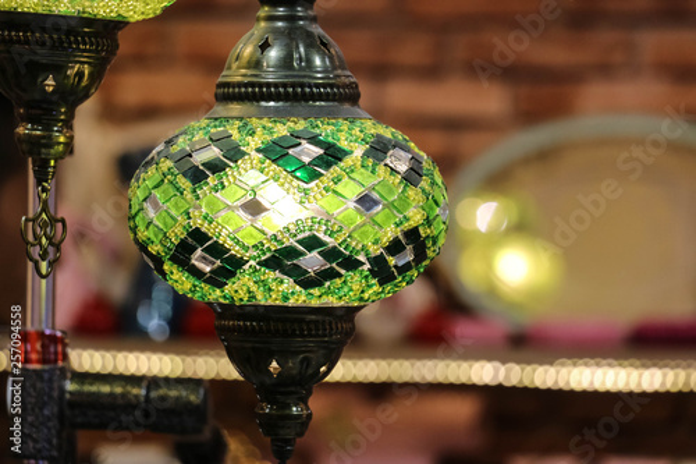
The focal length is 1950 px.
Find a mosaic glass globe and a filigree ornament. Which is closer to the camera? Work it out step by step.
Mosaic glass globe: pixel (288, 211), depth ≈ 98.1 cm
Filigree ornament: pixel (43, 234), depth ≈ 112.8 cm
Compare the depths: 98.1 < 112.8
Closer to the camera: mosaic glass globe
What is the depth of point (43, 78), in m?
1.100
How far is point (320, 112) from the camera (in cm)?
102.0
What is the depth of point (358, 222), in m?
0.989
